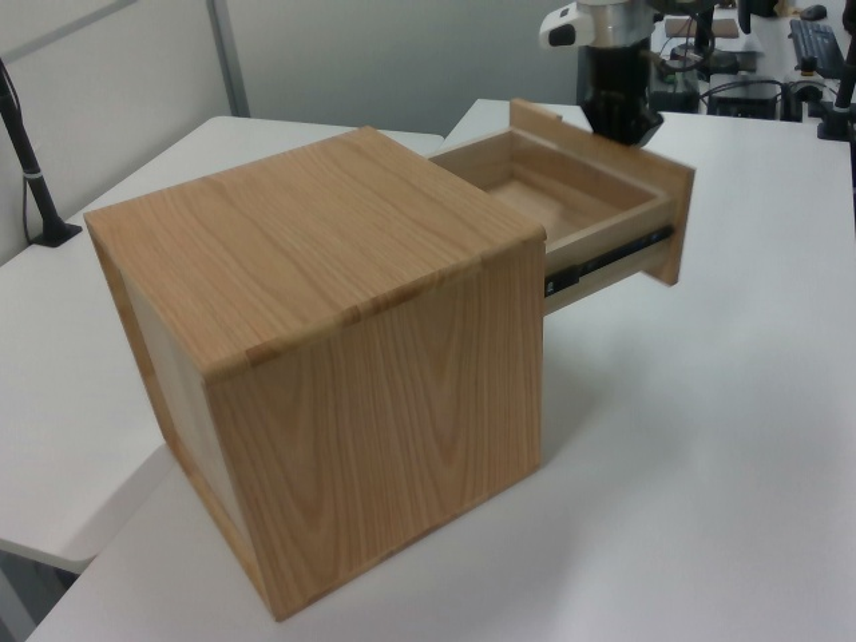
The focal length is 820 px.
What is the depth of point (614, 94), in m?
1.000
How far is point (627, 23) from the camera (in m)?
0.913
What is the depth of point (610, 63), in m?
0.951
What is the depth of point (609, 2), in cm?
90.2
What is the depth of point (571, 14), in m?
0.941
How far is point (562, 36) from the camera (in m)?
0.948
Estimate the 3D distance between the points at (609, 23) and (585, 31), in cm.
3.0
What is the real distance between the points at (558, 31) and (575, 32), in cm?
2.0
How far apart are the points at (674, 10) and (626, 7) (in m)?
0.097
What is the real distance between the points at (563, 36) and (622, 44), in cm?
6.8
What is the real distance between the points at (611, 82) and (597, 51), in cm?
4.0
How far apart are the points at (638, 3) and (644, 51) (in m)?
0.062
